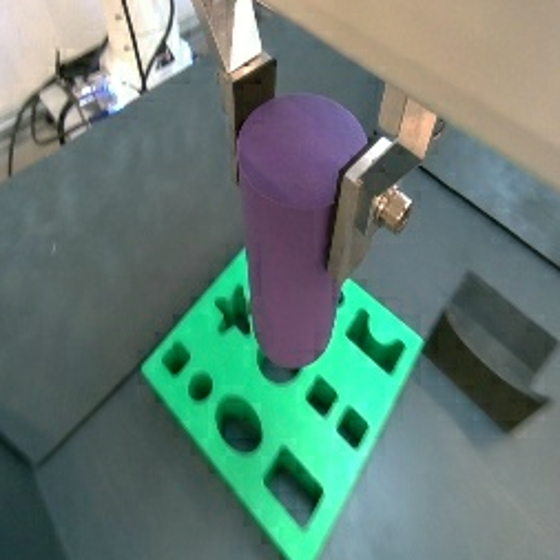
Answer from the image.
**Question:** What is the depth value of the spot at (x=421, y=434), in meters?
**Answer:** 0.399

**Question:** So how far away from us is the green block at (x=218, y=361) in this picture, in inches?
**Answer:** 15.0

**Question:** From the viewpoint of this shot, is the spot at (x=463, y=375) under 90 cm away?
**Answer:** yes

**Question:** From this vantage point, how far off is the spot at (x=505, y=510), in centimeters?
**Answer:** 36.5

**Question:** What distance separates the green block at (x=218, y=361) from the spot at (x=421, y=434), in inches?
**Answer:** 9.5

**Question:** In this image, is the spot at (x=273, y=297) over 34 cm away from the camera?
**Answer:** no

